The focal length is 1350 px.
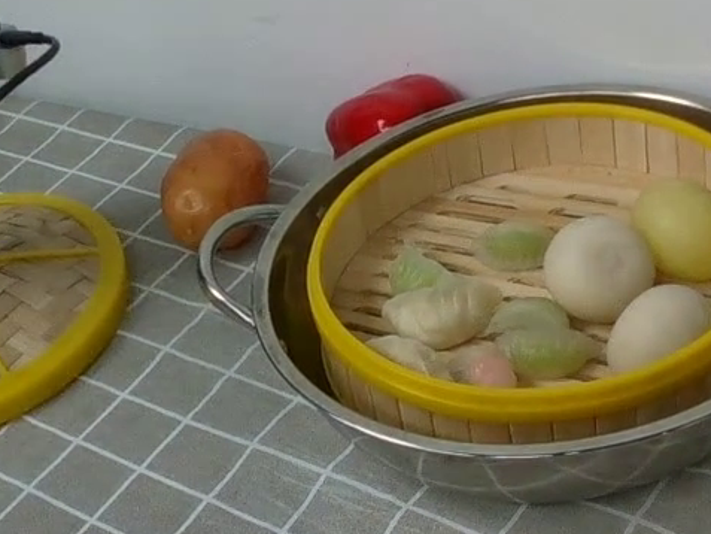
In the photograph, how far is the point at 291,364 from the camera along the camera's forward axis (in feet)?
2.09

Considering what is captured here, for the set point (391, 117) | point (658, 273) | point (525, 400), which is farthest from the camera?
point (391, 117)

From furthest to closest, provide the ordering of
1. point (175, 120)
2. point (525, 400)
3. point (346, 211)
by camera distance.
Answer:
point (175, 120), point (346, 211), point (525, 400)

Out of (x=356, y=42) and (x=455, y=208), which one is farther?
(x=356, y=42)

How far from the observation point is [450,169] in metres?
0.75

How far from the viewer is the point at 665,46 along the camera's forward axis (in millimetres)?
734

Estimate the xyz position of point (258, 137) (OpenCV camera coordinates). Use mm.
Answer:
(-67, -89, 938)

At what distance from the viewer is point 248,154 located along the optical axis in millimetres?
830

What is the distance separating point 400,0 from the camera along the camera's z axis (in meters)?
0.80

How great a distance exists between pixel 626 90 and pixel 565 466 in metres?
0.23

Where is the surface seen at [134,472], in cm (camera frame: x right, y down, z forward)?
(-11.5, 10.7, 69.6)

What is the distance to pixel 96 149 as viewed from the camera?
934 mm

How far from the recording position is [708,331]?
59.7 centimetres

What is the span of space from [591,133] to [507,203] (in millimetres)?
54

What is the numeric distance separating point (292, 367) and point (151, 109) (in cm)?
39.9

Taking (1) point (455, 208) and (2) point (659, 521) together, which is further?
(1) point (455, 208)

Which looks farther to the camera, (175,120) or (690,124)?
(175,120)

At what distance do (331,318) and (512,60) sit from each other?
21.9cm

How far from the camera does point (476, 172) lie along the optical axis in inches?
29.55

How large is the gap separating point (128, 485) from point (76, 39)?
15.94 inches

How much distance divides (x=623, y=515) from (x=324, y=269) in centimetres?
18.7

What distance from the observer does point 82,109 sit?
0.98m

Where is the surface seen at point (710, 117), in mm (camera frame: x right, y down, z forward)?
(173, -73, 701)
